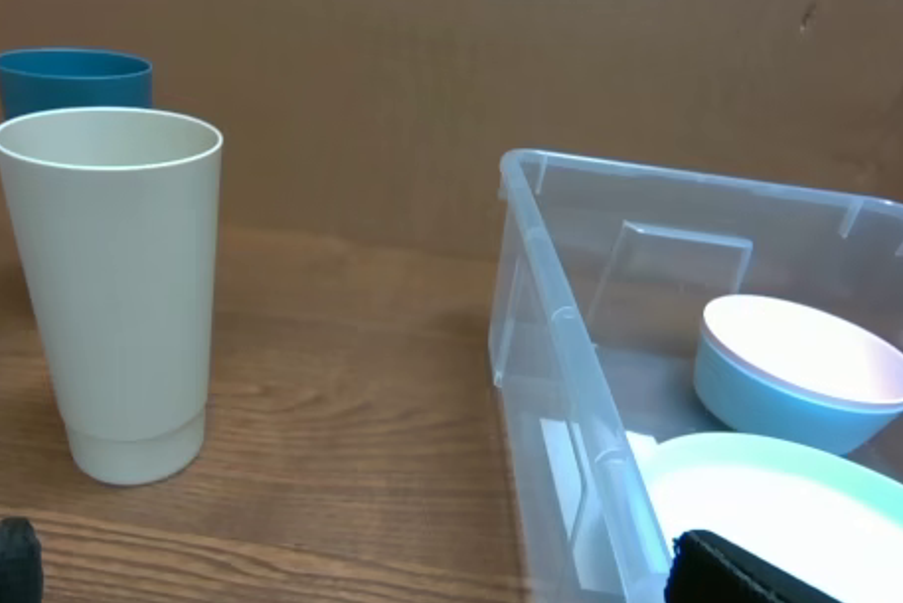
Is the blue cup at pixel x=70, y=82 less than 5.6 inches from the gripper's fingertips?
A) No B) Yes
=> A
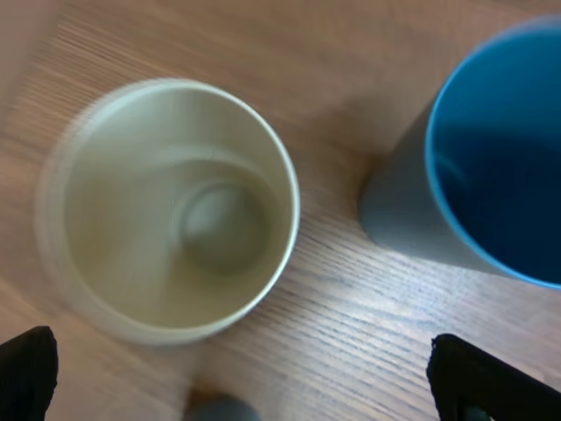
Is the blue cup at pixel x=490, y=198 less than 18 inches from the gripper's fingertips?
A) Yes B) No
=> A
